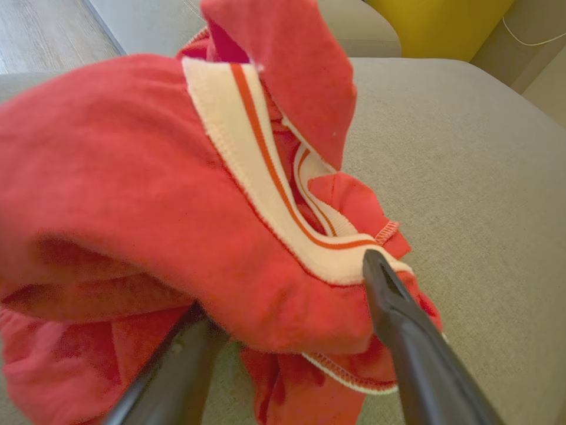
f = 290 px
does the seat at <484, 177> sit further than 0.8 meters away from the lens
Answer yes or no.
no
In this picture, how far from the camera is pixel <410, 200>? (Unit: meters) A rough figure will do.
0.25
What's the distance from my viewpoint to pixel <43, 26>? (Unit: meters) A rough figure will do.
0.92
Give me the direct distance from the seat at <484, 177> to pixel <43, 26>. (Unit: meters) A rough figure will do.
1.27
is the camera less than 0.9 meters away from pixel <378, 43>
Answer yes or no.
yes
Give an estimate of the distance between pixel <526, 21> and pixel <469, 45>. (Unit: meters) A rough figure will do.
0.20
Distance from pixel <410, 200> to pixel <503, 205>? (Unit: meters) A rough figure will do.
0.12
